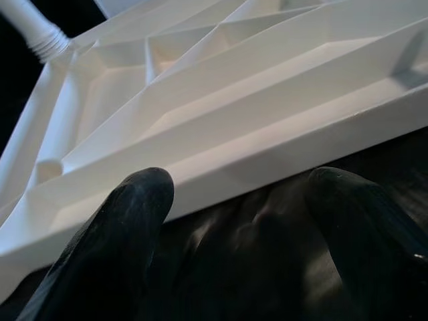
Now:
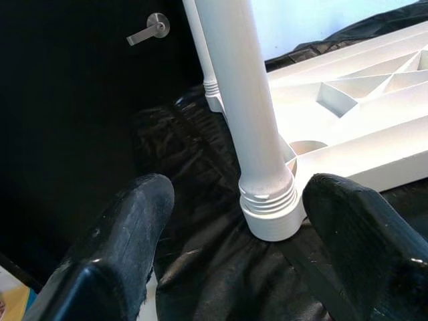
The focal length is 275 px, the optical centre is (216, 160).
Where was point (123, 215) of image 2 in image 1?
on the gripper
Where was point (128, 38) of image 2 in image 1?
out of view
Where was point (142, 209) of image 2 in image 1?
on the gripper
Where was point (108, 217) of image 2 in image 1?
on the gripper
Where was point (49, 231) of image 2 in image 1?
out of view
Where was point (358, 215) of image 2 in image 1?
on the gripper
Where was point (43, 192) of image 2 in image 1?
out of view
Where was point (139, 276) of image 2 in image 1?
on the gripper
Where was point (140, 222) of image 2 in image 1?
on the gripper
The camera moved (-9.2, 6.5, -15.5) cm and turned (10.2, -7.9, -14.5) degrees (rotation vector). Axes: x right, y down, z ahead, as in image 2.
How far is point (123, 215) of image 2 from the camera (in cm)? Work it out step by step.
Same point in image 1: it moves with the camera, so can't triangulate
Estimated depth: about 6.9 cm
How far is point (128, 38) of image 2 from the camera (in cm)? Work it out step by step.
Same point in image 1: out of view, so can't triangulate
Estimated depth: about 66.6 cm
